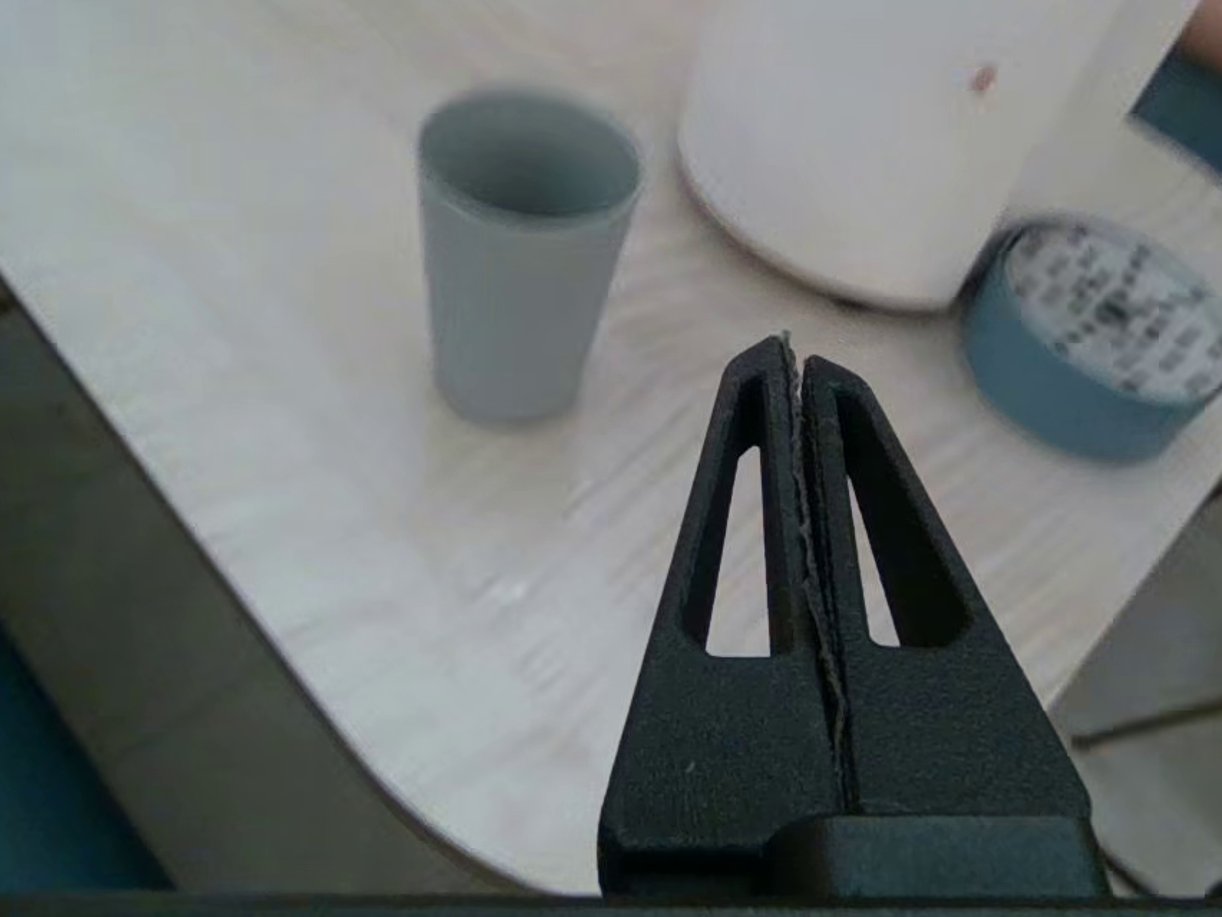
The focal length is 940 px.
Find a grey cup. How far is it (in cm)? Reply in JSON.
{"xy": [525, 251], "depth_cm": 30.3}
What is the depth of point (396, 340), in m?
0.399
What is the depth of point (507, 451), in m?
0.375
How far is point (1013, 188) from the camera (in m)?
0.415
